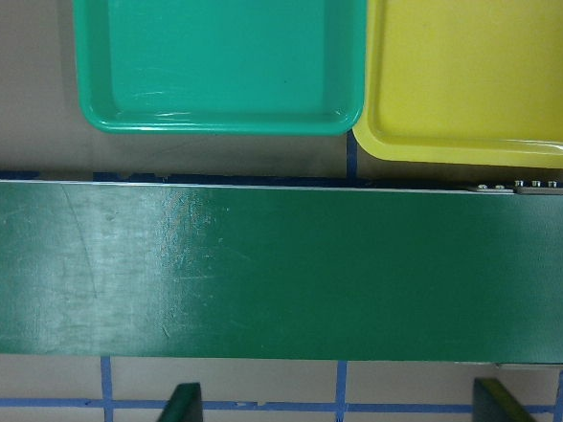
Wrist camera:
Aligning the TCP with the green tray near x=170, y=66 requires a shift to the left.
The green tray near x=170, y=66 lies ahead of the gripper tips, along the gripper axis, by 26 centimeters.
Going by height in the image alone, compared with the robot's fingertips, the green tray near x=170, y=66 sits higher.
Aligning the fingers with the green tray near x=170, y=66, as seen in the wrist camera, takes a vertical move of 18 centimeters up.
